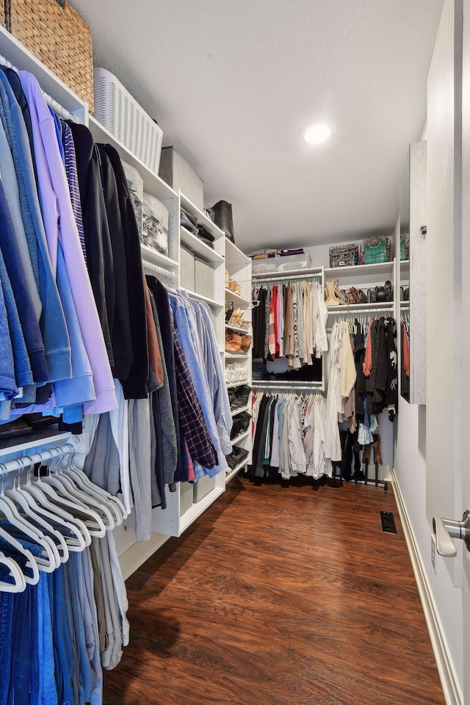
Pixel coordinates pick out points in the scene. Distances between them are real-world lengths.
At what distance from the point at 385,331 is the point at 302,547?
6.41ft

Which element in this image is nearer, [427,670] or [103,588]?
[103,588]

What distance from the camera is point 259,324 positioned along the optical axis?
11.1 feet

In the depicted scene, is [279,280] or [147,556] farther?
[279,280]

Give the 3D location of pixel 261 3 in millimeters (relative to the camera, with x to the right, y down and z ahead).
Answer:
(98, -1282, 1187)

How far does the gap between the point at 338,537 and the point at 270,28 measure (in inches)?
111

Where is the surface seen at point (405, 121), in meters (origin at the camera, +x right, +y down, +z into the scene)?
(0.94, -1.27, 1.78)

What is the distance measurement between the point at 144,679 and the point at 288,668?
0.57 metres

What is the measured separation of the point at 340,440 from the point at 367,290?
5.24ft

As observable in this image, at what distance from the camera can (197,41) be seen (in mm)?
1337

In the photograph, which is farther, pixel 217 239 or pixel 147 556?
pixel 217 239

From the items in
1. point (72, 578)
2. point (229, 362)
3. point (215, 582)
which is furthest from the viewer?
point (229, 362)

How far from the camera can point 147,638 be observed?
1.45m

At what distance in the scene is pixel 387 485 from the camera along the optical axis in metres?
3.17

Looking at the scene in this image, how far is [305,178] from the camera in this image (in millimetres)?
2336

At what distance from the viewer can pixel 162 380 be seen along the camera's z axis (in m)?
1.19

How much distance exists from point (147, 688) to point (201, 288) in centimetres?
200

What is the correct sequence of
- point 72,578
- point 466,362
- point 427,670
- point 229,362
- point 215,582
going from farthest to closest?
point 229,362 → point 215,582 → point 427,670 → point 72,578 → point 466,362

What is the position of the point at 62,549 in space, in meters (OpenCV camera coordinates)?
(-0.48, 0.55, 0.91)

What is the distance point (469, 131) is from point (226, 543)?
2.36m

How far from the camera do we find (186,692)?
1.21m

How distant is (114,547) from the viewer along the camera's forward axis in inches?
43.2

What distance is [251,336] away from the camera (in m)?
3.34
